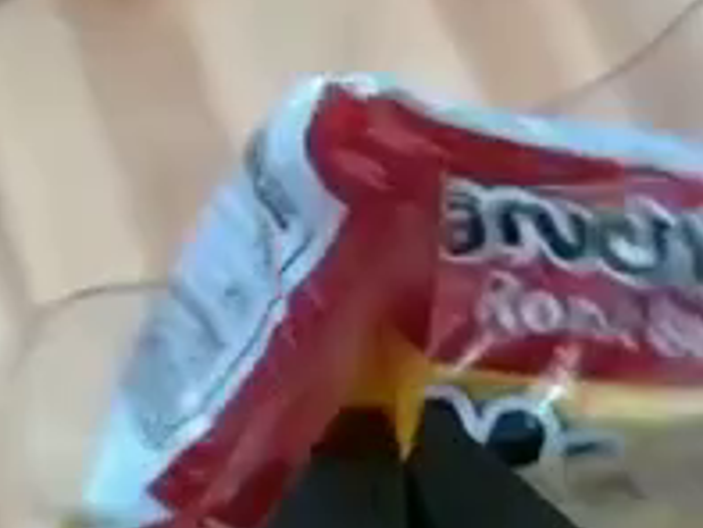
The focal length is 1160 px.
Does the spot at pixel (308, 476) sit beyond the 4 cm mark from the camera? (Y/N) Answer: Y
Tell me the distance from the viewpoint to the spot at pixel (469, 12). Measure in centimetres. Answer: approximately 43.8 cm
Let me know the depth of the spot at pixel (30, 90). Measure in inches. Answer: approximately 17.8 in
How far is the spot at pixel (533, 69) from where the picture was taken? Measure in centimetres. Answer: approximately 42.6 cm
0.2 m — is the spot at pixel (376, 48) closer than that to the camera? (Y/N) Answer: N
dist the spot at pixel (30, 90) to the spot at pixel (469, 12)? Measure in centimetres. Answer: approximately 17.3 cm
